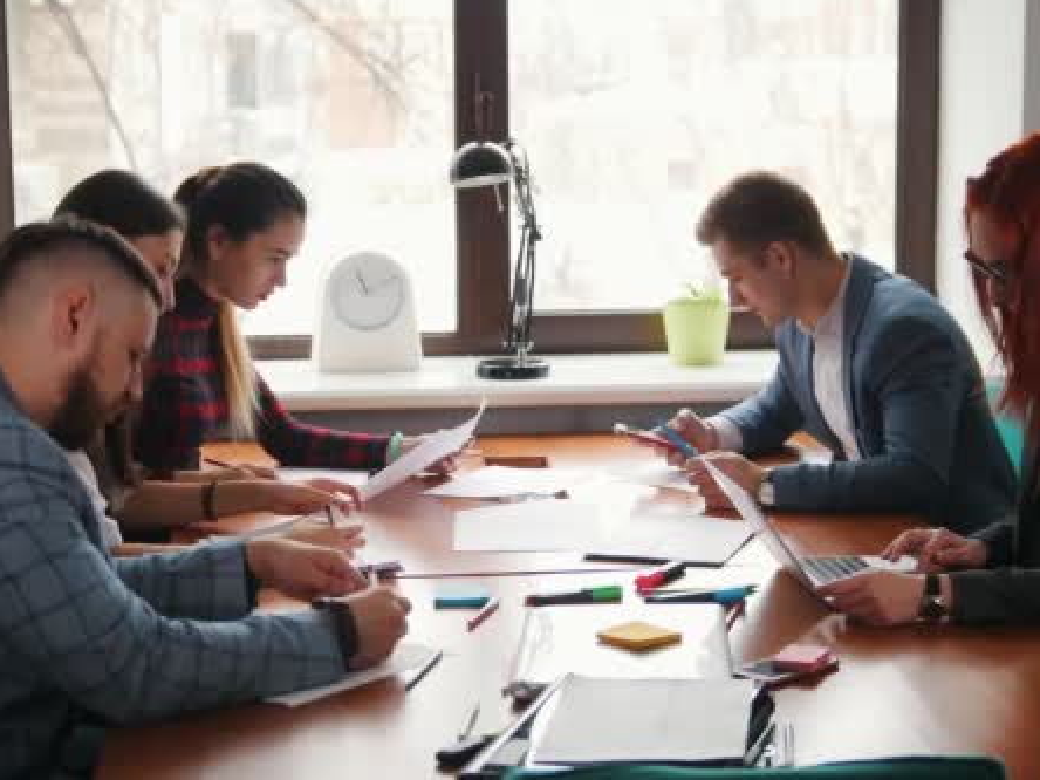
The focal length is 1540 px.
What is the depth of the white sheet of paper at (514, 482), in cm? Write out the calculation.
Opposite edges: (442, 483), (583, 482)
True span across the line of sight ≈ 23.8 cm
Apparent span = √((583 − 442)² + (483 − 482)²) = 141 px
Depth = focal length × true span / apparent span = 1540 × 23.8 / 141 = 259.9 cm
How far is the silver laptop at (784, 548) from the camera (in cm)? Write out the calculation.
Opposite edges: (702, 462), (916, 565)
True span across the line of sight ≈ 28.6 cm
Apparent span = √((916 − 702)² + (565 − 462)²) = 237 px
Depth = focal length × true span / apparent span = 1540 × 28.6 / 237 = 185.8 cm
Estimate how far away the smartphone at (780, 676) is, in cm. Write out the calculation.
Opposite edges: (735, 673), (837, 671)
True span across the line of sight ≈ 10.0 cm
Apparent span = √((837 − 735)² + (673 − 671)²) = 102 px
Depth = focal length × true span / apparent span = 1540 × 10.0 / 102 = 151.0 cm
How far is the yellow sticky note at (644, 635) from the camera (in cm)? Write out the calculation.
Opposite edges: (596, 636), (682, 636)
True span across the line of sight ≈ 8.9 cm
Apparent span = 682 − 596 = 86 px
Depth = focal length × true span / apparent span = 1540 × 8.9 / 86 = 159.4 cm
